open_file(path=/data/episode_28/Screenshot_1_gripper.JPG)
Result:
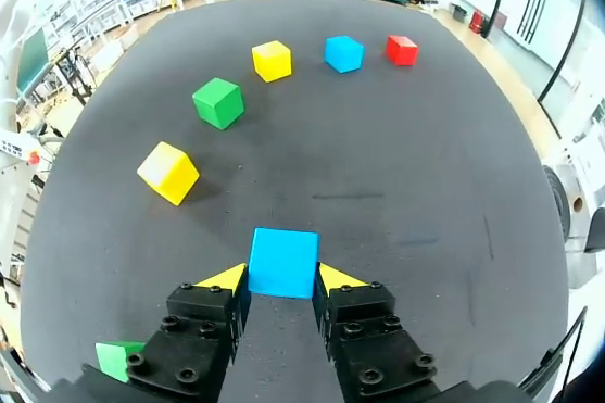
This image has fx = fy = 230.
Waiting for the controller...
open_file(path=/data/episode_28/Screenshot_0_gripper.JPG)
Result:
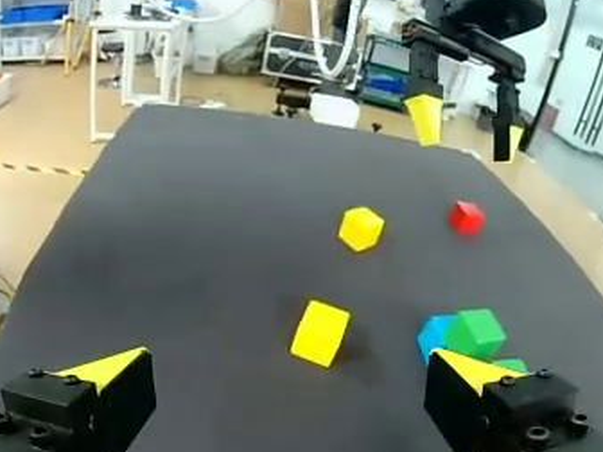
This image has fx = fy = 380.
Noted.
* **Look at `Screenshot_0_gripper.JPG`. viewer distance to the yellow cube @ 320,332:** 246 millimeters.
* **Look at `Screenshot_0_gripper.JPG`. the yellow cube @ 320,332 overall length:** 44 millimeters.
